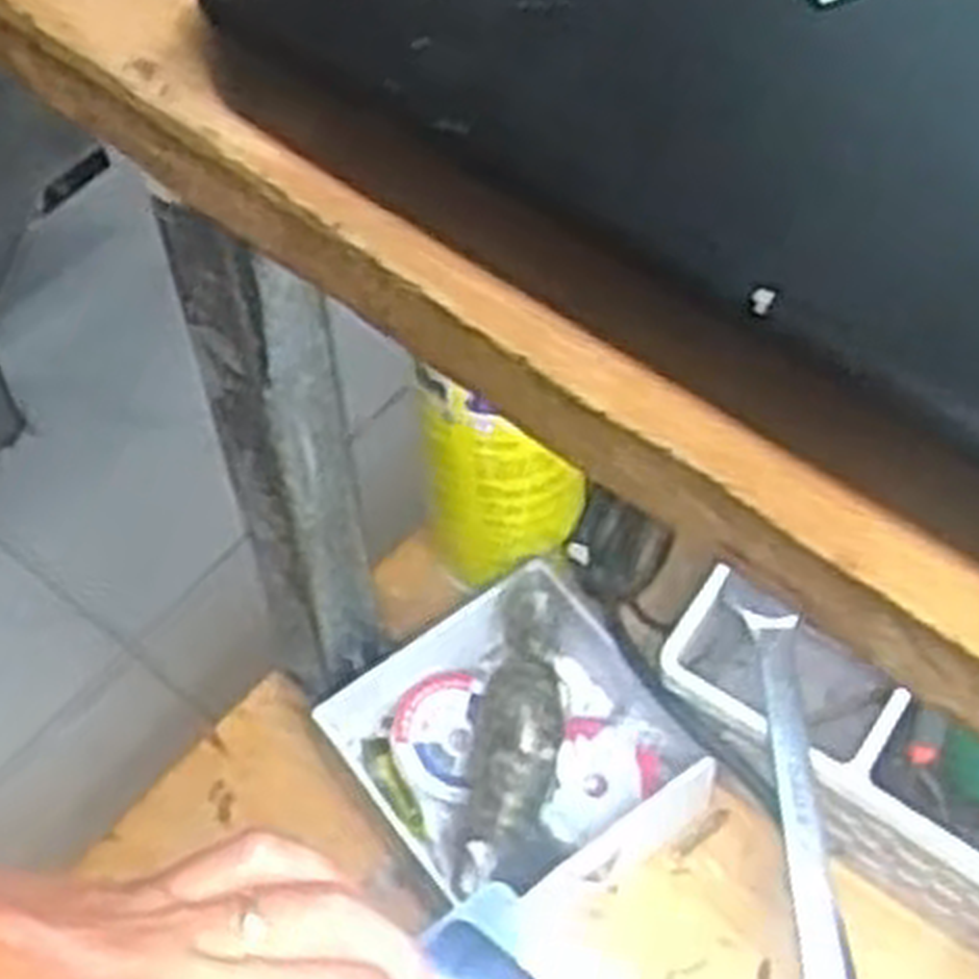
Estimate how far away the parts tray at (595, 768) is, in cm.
56.5
